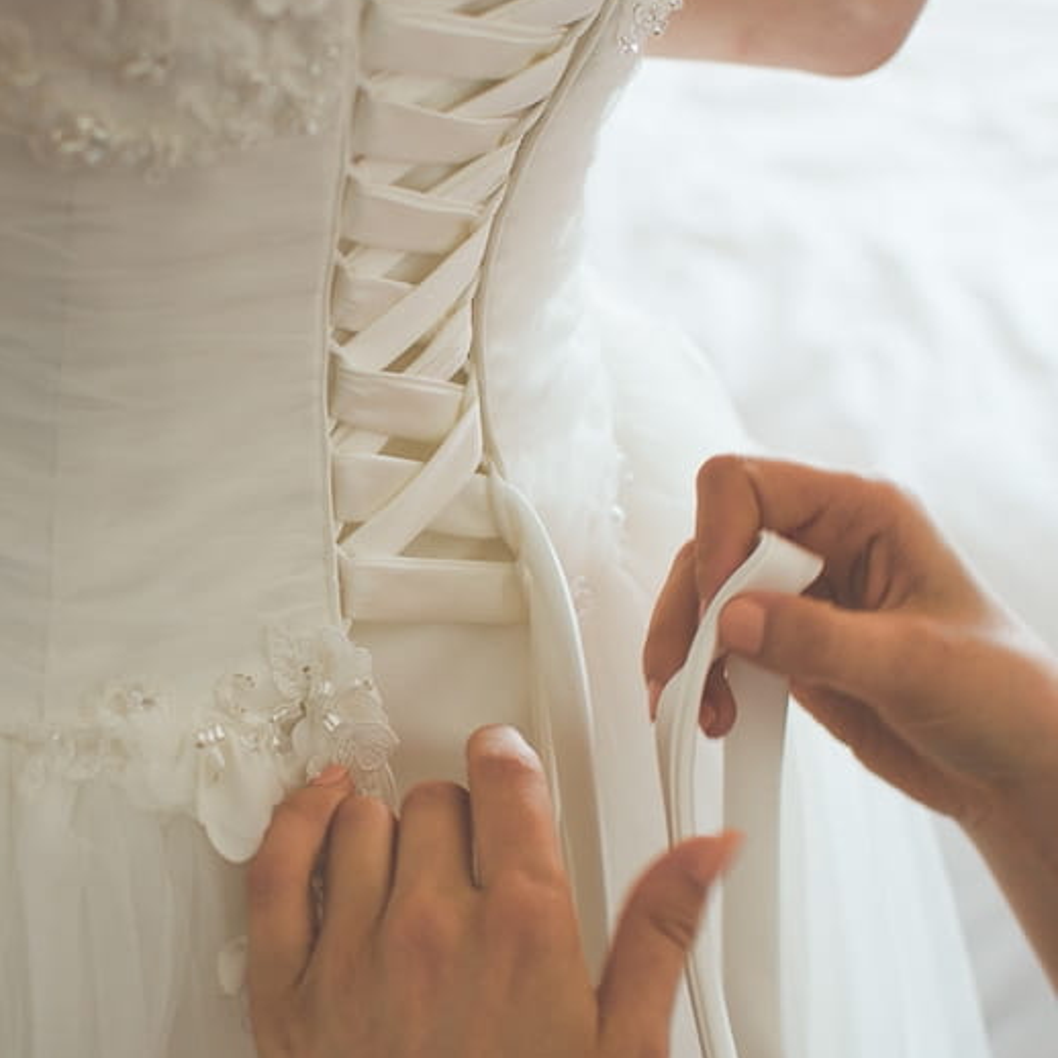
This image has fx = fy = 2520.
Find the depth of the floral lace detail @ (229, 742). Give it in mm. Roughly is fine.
569
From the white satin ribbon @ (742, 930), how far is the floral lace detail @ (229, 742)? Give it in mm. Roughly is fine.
128
